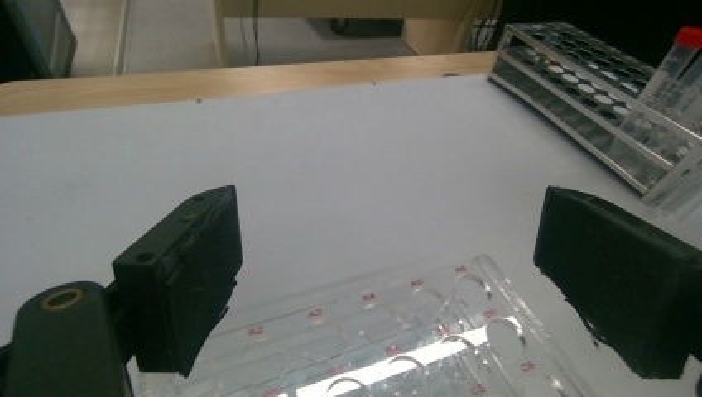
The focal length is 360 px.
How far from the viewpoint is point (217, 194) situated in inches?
3.42

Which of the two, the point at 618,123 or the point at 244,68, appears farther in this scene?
the point at 244,68

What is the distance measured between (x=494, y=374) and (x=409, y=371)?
34 millimetres

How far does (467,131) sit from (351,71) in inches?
7.53

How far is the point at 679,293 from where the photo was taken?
65 millimetres

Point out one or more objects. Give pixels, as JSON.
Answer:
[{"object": "clear plastic well plate", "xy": [398, 339]}]

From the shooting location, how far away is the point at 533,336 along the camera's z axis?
0.153m

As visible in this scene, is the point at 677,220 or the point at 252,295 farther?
the point at 677,220

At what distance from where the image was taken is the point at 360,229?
10.79 inches

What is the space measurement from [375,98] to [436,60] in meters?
0.205

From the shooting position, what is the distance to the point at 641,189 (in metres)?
0.339

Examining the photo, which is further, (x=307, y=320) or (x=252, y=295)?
(x=252, y=295)

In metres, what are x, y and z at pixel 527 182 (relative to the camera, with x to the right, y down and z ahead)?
(0.168, -0.015, 0.340)

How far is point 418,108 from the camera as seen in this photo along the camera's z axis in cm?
40.9

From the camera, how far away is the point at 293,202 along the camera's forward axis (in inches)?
11.19

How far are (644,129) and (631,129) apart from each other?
0.034 ft

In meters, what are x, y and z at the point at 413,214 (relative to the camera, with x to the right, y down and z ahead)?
(0.051, 0.013, 0.292)

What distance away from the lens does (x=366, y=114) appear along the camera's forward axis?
386 mm
